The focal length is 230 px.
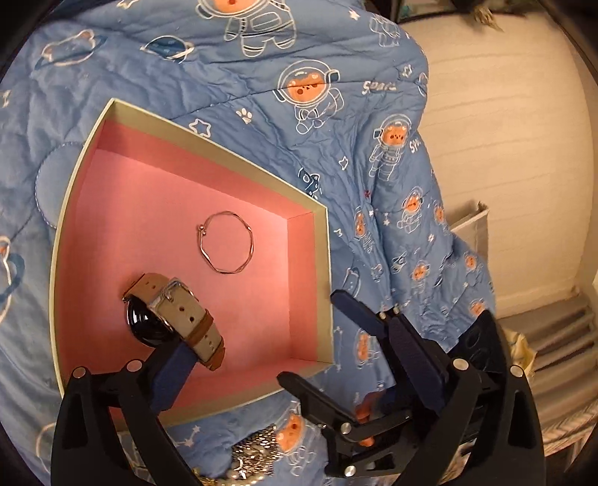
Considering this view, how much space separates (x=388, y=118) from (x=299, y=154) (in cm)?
17.0

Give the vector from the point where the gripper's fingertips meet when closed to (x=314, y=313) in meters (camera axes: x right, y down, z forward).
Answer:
(0.015, 0.021, 0.072)

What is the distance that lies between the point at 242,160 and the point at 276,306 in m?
0.13

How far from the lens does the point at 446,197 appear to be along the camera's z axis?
46.08 inches

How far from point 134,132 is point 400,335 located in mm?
176

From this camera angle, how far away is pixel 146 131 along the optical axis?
9.5 centimetres

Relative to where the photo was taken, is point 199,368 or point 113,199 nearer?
point 113,199

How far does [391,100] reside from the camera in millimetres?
281

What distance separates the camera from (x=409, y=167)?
1.386 ft

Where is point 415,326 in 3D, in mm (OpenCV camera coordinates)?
(362, 230, 618)

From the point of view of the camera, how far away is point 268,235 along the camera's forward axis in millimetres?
220

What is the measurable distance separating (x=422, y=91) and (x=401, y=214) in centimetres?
27.2

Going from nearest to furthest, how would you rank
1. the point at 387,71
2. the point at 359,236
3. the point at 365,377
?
the point at 387,71 → the point at 365,377 → the point at 359,236

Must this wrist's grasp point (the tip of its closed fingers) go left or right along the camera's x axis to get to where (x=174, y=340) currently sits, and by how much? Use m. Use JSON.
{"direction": "left", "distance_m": 0.051}

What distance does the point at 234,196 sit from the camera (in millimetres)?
184

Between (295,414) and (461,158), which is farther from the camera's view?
(461,158)

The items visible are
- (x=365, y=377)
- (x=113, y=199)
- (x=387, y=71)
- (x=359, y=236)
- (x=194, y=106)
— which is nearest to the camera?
(x=113, y=199)

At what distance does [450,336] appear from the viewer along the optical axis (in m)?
0.66

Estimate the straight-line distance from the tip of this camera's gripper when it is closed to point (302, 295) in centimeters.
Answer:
8.4

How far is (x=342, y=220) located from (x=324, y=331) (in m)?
0.24

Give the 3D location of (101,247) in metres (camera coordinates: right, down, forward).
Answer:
(-0.110, -0.002, 0.093)

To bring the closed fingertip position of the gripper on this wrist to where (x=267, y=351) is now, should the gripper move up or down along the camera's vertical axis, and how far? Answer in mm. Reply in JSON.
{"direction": "down", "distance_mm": 55}

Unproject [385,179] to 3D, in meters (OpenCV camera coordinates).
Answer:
(0.170, -0.141, 0.408)

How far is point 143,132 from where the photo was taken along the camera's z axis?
0.09 metres

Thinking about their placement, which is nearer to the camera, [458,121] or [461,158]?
[458,121]

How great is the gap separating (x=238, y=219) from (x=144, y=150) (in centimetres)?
9.9

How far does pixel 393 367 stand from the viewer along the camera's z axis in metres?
0.16
